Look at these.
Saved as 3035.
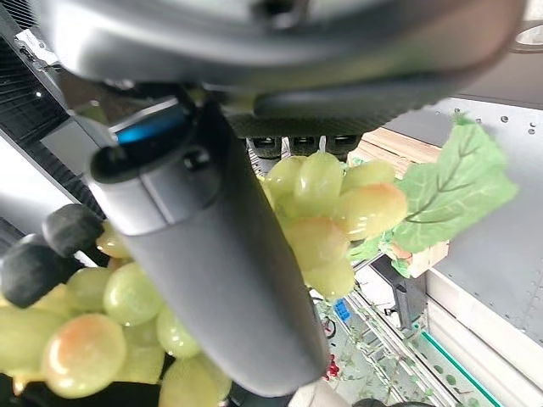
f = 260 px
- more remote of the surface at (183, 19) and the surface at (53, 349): the surface at (53, 349)
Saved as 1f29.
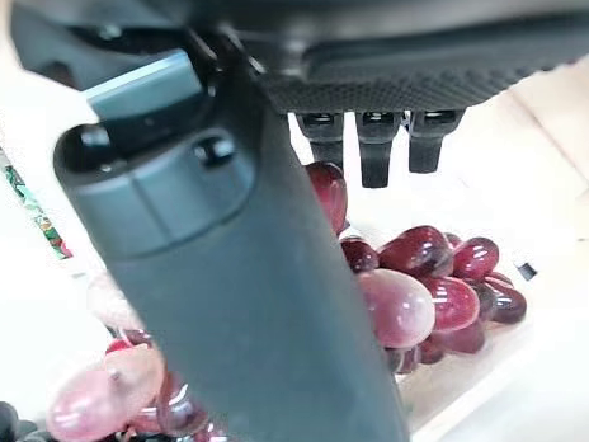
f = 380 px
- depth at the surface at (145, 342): 13.6 cm
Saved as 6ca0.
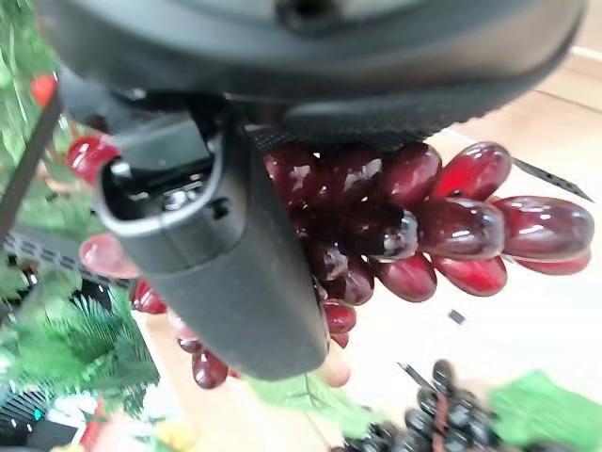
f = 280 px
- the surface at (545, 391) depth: 18.2 cm
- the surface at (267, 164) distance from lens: 9.0 cm
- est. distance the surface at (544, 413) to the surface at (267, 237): 23.6 cm
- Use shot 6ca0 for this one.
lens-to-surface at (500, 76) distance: 4.6 cm
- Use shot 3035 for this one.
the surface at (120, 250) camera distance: 11.9 cm
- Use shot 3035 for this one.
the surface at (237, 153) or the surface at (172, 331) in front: the surface at (237, 153)
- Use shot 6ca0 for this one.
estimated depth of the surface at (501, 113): 21.2 cm
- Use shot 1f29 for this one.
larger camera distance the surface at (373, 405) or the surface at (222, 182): the surface at (373, 405)
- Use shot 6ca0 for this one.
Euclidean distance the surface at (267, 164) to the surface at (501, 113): 21.4 cm
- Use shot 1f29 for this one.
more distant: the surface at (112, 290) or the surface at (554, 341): the surface at (554, 341)
